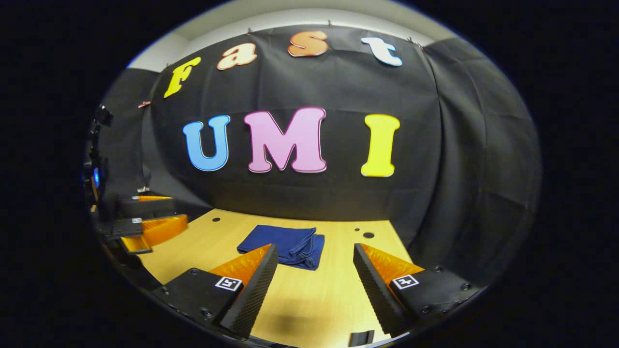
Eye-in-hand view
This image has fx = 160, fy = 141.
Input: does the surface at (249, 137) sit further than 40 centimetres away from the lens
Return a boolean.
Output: True
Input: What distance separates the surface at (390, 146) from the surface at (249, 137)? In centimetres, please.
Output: About 61.0 centimetres
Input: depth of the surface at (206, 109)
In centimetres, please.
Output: About 57.5 centimetres
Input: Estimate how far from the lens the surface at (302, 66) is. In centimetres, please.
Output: About 49.2 centimetres
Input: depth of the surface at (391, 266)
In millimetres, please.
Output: About 91 millimetres
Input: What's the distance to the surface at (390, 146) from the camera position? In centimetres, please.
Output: About 58.3 centimetres
